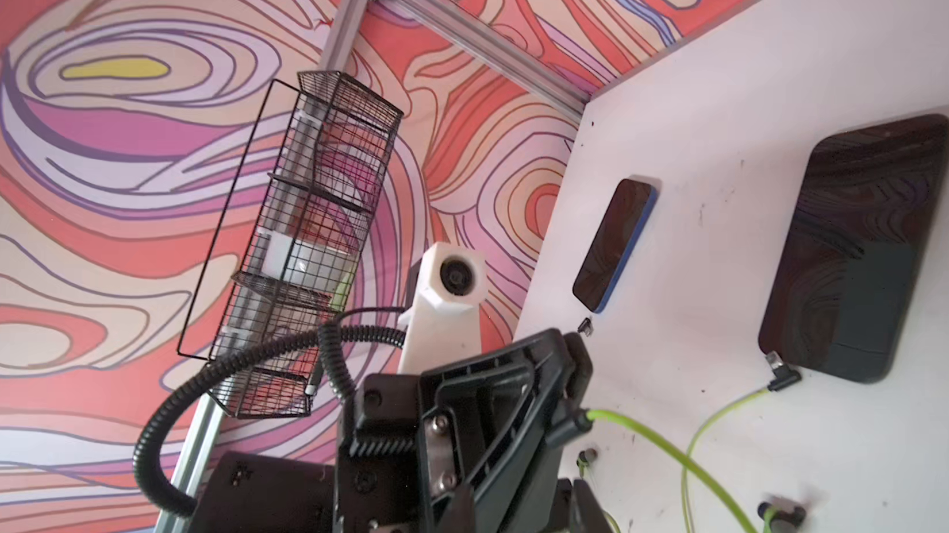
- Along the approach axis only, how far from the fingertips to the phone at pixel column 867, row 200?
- Something like 17.5 cm.
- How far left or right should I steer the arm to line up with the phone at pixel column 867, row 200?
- That's 21.2 cm right.
